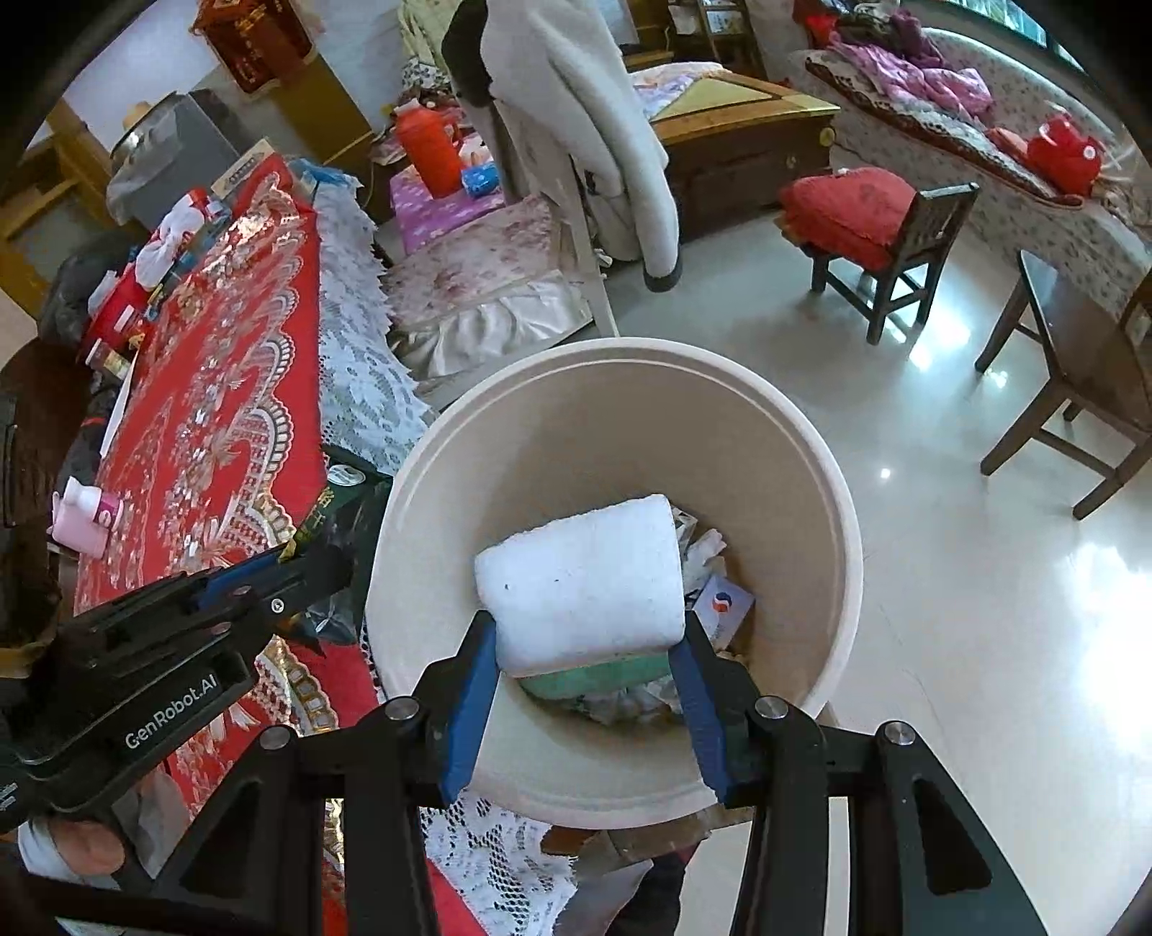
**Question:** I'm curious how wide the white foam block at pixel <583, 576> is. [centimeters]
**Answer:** Probably around 5.3cm.

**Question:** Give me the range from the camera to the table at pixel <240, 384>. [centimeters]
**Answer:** The table at pixel <240, 384> sits about 31.8cm away.

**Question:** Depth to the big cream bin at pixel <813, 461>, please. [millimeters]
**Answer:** Roughly 201mm.

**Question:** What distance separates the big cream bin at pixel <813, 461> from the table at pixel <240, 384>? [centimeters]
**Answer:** My estimate is 46.4cm.

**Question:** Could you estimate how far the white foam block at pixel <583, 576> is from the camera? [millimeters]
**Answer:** 112mm or so.

